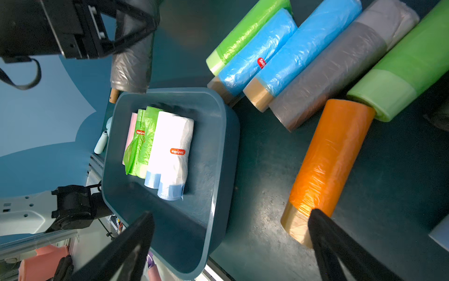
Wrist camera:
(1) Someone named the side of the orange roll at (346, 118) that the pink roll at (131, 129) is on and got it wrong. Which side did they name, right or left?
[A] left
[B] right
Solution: B
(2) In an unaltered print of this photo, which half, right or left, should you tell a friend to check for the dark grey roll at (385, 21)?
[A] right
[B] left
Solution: A
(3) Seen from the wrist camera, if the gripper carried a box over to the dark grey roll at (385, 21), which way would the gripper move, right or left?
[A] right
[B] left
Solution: A
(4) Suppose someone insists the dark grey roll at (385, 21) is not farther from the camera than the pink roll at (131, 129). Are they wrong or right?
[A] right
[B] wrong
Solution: A
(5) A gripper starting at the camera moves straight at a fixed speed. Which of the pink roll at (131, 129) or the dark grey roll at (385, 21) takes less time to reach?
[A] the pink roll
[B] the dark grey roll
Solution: B
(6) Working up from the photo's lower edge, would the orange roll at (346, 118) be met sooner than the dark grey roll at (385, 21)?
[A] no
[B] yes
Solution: B
